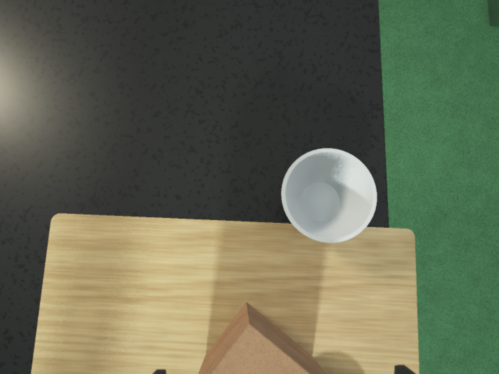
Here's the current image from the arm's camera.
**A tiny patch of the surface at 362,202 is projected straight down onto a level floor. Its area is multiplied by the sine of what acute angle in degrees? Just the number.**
23

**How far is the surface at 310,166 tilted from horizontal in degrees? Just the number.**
66

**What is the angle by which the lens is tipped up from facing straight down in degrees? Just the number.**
11

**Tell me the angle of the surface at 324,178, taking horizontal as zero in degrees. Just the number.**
58

